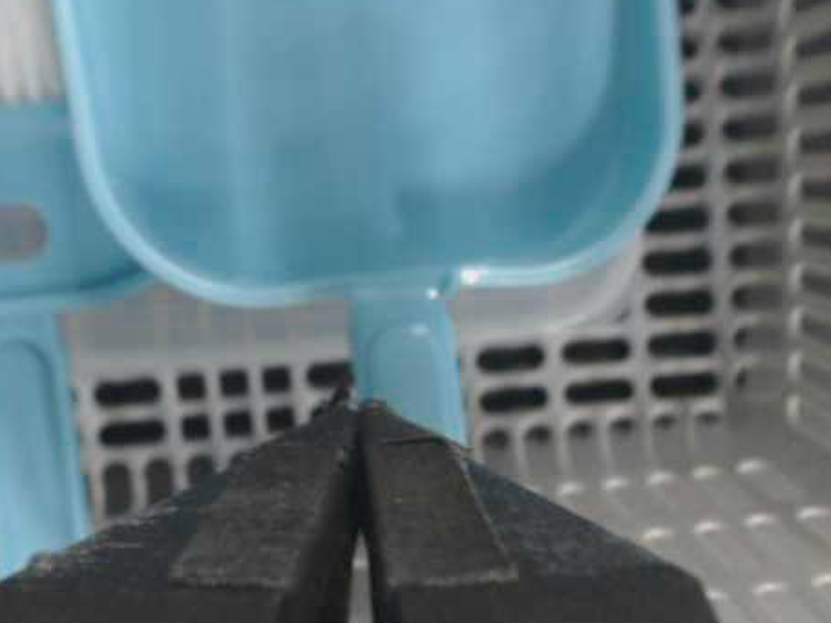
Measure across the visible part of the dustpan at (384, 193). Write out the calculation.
Physical span ≈ 12.7 cm
Edge pixels: (94, 193), (660, 193)
Span in the image = 660 - 94 = 566 px
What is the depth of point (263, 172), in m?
0.29
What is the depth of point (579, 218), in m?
0.28
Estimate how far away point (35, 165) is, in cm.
29.0
